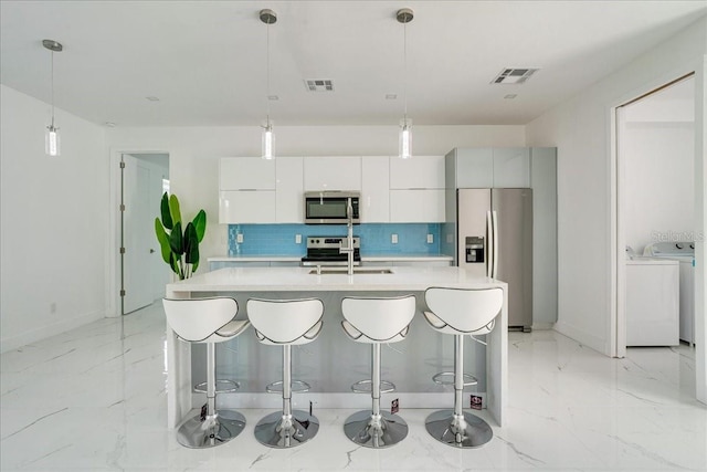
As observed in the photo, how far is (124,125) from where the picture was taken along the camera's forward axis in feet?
16.7

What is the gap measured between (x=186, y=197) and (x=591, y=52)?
16.3ft

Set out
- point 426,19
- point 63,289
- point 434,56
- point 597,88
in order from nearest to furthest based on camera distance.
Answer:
1. point 426,19
2. point 434,56
3. point 597,88
4. point 63,289

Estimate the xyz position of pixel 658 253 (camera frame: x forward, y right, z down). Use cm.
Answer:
(447, 373, 22)

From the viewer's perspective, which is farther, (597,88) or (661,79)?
(597,88)

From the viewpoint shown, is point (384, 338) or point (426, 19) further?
point (426, 19)

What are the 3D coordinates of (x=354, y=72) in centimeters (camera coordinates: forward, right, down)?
(339, 1, -151)

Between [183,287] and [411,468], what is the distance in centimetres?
165

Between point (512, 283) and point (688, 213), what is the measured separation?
8.03 ft

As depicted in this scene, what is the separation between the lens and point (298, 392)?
2586mm

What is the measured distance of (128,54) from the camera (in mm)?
3029

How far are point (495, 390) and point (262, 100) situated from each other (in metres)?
3.64

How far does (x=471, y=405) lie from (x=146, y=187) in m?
5.69

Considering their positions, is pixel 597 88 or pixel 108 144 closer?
pixel 597 88

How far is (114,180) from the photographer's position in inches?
206

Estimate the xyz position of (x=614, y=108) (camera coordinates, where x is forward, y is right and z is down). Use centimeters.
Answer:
(354, 252, -123)

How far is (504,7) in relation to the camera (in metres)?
2.42

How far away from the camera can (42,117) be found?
13.6 feet

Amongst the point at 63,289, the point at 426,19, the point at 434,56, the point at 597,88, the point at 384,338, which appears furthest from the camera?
the point at 63,289

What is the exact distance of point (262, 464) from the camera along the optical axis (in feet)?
6.48

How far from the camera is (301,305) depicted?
2.07m

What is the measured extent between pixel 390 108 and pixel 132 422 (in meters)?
3.91

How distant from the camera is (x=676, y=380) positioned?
119 inches
